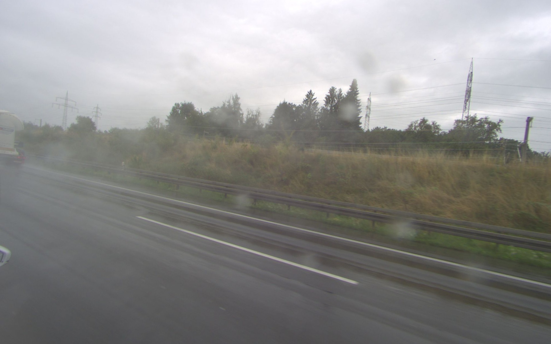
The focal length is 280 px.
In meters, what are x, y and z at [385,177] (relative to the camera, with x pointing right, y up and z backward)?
(6.41, 0.10, -16.64)

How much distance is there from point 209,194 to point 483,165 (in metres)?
15.4

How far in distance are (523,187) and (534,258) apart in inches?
281

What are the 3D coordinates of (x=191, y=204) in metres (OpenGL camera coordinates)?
(-3.63, -1.00, -12.03)

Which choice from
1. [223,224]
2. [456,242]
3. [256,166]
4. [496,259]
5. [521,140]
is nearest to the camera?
[223,224]

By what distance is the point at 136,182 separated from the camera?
18.9 m

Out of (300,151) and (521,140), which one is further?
(521,140)

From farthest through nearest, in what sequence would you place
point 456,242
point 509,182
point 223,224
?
1. point 509,182
2. point 456,242
3. point 223,224

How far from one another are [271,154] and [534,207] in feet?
53.2

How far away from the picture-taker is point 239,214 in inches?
431

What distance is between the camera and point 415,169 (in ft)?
56.0

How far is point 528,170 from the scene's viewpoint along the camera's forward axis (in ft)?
49.9

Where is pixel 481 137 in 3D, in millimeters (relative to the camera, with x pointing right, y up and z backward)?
(46966, 9336, -65050)

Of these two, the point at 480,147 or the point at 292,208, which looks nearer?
the point at 292,208

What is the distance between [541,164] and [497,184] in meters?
2.88

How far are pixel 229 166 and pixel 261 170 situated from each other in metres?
2.98

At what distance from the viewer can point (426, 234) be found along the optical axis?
33.5ft

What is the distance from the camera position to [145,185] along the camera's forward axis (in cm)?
1827

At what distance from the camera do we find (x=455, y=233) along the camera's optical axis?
32.3 feet

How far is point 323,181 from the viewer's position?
1782 centimetres

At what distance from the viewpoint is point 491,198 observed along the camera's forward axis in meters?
13.6

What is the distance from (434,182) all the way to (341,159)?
5.96 metres

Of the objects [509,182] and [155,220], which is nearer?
[155,220]
